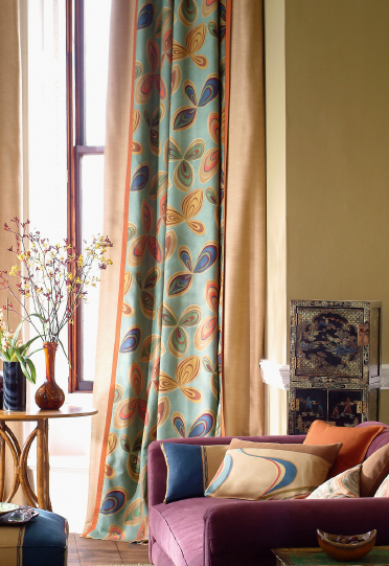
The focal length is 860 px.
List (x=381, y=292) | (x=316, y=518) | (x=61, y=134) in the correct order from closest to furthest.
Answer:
(x=316, y=518) < (x=381, y=292) < (x=61, y=134)

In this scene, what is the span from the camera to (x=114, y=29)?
5127 millimetres

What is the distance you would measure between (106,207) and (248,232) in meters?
0.86

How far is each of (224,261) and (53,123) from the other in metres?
1.67

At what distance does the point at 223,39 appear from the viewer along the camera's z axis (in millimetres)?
5034

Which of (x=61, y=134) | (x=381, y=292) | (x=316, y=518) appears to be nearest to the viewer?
(x=316, y=518)

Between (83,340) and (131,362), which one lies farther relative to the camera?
(83,340)

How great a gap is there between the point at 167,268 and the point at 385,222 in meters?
1.25

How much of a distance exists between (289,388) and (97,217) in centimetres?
239

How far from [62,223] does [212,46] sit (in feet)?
5.27

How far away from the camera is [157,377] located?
4.94 m

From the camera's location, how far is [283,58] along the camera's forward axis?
4455 mm

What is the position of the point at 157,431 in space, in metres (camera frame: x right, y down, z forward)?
(-0.21, 0.84, 4.87)

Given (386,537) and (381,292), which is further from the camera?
(381,292)

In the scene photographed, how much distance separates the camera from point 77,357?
5.99 metres

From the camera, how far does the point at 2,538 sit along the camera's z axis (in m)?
3.14

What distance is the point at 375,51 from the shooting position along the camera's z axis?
4.48m

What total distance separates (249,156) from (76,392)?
2160 millimetres

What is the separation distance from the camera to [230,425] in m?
4.90

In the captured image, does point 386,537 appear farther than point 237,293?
No

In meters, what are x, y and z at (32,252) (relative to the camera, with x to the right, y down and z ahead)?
(-0.96, -0.18, 5.13)

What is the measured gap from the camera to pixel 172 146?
4.98 meters

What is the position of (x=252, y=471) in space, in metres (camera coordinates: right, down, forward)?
(0.24, 0.76, 3.48)
